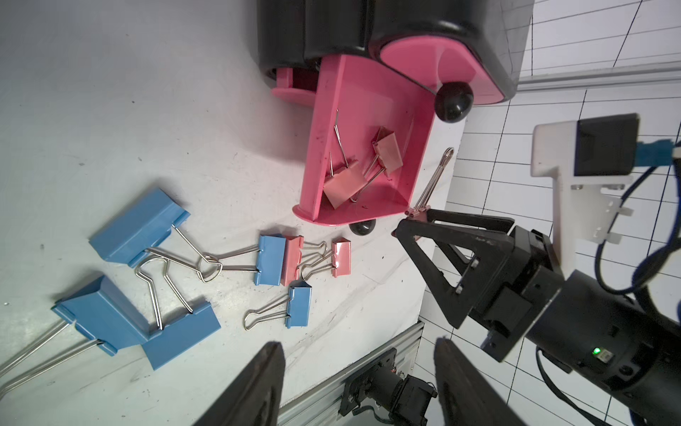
The surface at x=248, y=50 is how far from the camera, in cm?
=> 20.9
Determine the distance from the surface at x=248, y=50 to the surface at x=185, y=60. (in cm)
=> 5.4
dist the surface at x=232, y=279 to the surface at x=180, y=195, in cm?
=> 9.3
What's the distance to the surface at x=185, y=60 from the camera position, in cm?
=> 17.6
Tell me how far it is between the surface at x=182, y=295 and the surface at x=417, y=325. (in cm)
=> 69.6
